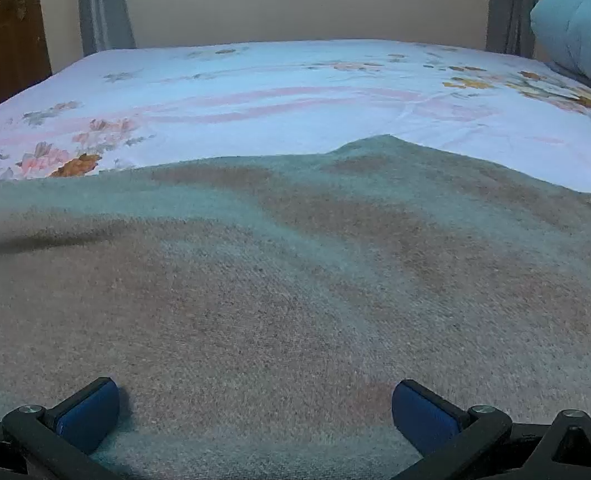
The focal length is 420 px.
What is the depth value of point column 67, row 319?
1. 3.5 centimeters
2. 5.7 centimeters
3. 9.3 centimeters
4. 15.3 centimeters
4

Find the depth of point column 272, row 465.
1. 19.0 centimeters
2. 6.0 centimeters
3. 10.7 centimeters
3

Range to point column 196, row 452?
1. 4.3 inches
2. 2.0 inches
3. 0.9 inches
1

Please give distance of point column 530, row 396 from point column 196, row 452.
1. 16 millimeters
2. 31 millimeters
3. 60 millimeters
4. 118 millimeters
4

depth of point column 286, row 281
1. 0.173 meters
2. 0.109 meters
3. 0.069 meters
1

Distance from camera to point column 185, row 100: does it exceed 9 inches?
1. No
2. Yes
2

